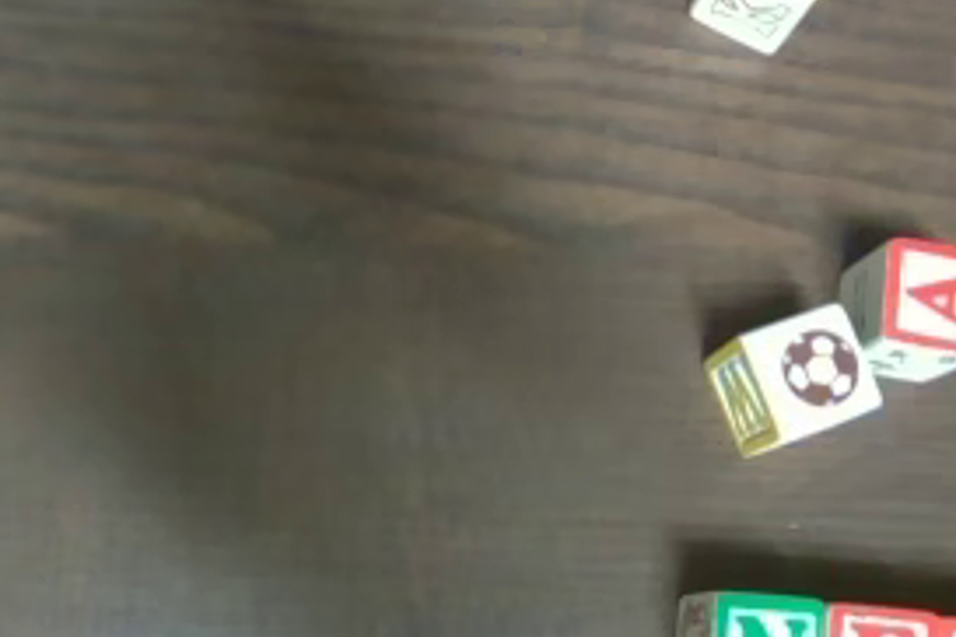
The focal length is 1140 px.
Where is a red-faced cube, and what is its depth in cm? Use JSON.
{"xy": [922, 285], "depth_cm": 30.5}
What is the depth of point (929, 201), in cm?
34.3
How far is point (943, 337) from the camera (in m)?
0.303
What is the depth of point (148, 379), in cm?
31.6
